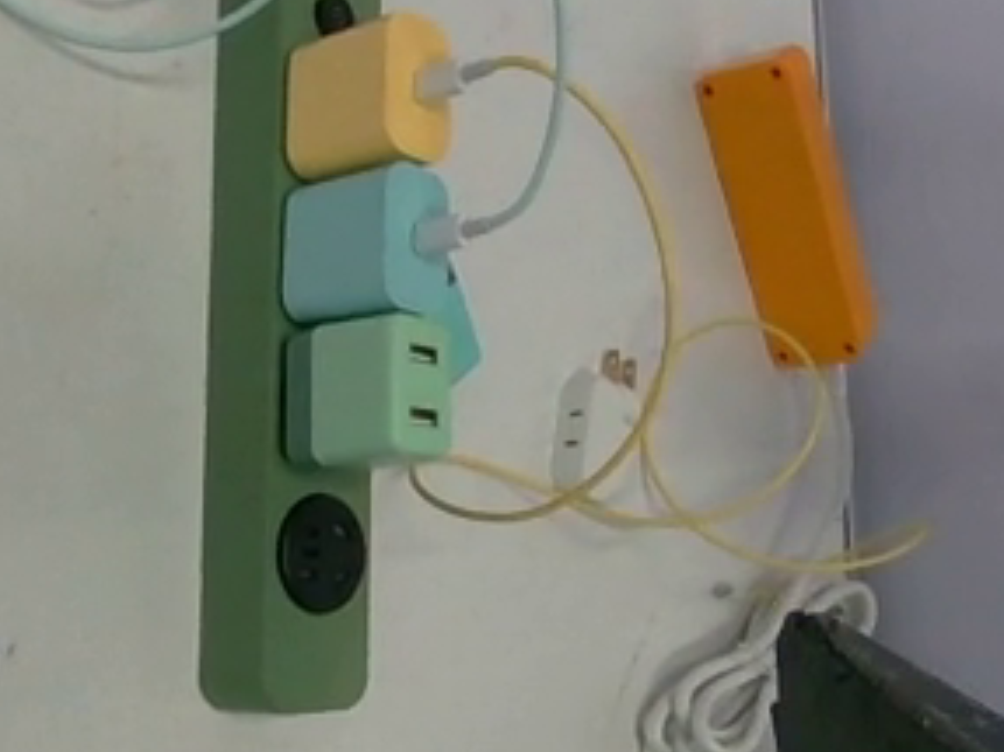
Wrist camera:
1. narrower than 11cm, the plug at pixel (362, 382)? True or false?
True
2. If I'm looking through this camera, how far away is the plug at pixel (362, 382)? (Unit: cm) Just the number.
38.3
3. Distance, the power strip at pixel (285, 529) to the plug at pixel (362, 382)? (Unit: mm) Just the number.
54
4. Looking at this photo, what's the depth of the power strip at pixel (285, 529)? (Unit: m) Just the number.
0.407
